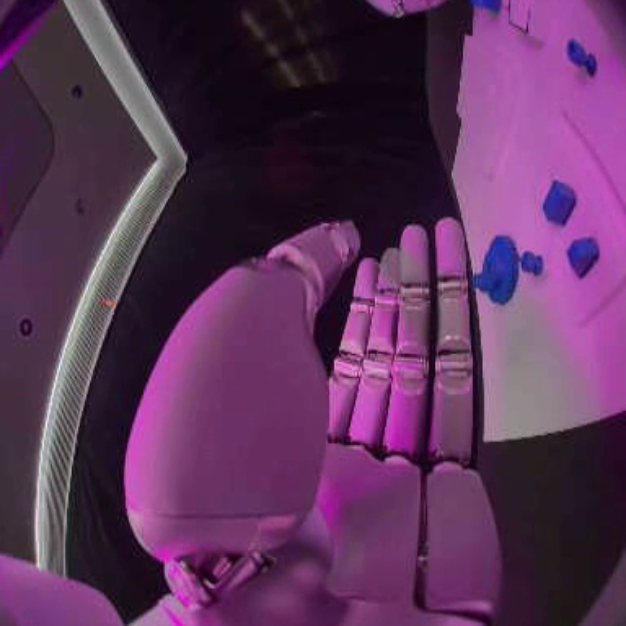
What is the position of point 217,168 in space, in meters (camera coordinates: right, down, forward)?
(-0.630, -0.776, 1.259)

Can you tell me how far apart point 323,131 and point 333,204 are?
49.6cm

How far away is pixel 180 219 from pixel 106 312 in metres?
0.693

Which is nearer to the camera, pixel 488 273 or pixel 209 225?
pixel 488 273

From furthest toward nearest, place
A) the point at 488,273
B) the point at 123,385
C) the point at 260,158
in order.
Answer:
the point at 260,158 → the point at 123,385 → the point at 488,273

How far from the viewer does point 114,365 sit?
3.079ft

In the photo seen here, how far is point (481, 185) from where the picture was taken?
0.231 m

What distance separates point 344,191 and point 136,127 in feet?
5.046

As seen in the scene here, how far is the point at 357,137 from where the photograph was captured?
979mm

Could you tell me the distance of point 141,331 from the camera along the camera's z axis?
95.5 cm

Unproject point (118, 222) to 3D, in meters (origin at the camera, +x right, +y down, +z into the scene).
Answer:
(-1.289, -0.487, 1.056)

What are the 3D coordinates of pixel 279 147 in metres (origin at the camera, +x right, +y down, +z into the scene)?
(-0.187, -0.771, 1.126)

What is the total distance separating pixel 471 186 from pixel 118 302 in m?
1.757

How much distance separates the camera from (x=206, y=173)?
1.287 meters

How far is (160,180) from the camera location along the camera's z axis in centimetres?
127.8

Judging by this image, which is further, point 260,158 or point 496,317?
point 260,158

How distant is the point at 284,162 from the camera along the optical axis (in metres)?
1.063

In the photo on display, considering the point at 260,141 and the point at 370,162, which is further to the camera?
the point at 260,141

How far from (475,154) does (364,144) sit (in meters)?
0.866

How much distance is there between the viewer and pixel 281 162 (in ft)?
3.514

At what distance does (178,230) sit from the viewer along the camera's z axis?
114.0cm

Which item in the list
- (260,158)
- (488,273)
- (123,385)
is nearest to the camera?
(488,273)

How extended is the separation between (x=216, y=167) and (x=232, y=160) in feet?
0.454
